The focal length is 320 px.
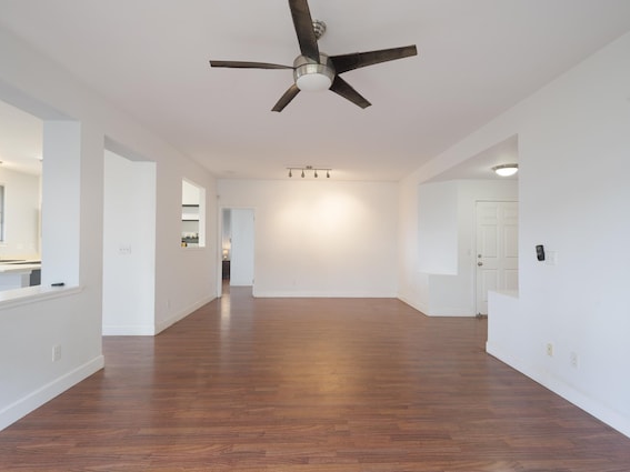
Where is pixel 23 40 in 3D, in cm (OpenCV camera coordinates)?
(-202, -136, 226)

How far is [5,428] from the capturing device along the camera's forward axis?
214 centimetres

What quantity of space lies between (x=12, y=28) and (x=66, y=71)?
1.76 feet

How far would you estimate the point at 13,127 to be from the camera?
153 inches

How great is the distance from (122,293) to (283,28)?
384 centimetres

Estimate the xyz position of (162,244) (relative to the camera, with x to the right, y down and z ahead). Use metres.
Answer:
(-2.11, 0.12, 4.50)

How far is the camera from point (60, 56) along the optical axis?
8.07ft

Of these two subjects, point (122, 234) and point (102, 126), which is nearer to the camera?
point (102, 126)

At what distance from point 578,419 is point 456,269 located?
3.43 m

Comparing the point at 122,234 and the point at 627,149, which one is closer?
the point at 627,149

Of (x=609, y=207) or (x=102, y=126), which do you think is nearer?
(x=609, y=207)

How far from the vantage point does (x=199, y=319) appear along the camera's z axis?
5.16 m

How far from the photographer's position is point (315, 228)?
730 centimetres

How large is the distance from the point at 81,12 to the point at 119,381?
281 centimetres

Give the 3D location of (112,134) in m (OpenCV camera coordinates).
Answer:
(-2.08, -1.04, 3.34)

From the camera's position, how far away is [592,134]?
2.38m

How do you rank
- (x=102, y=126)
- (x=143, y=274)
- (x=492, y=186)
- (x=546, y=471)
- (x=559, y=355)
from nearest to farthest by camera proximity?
(x=546, y=471), (x=559, y=355), (x=102, y=126), (x=143, y=274), (x=492, y=186)

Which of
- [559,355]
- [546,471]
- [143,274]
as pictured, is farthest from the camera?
[143,274]

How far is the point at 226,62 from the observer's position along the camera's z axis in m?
2.00

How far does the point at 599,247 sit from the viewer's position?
231 cm

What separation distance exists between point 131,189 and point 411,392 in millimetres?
4091

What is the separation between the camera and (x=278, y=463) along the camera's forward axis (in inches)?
71.3

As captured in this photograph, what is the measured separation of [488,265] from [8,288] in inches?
275
